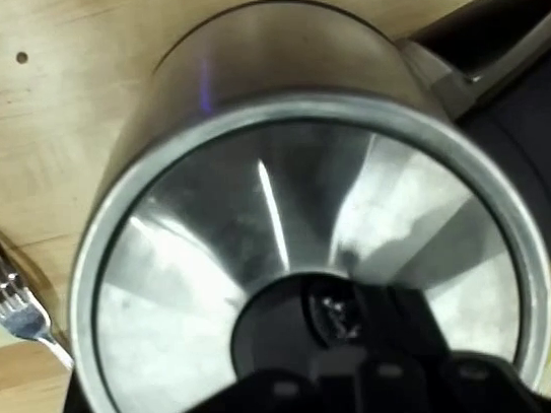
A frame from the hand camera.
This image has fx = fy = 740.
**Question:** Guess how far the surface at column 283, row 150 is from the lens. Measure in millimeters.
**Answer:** 164

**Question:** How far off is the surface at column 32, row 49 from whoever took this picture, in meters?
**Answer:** 0.372

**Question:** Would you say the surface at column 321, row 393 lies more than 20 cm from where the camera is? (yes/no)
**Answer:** no

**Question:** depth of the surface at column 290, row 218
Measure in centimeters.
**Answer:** 16.6

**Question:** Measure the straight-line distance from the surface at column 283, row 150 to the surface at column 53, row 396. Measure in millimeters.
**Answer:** 315

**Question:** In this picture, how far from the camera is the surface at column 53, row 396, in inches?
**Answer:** 16.7

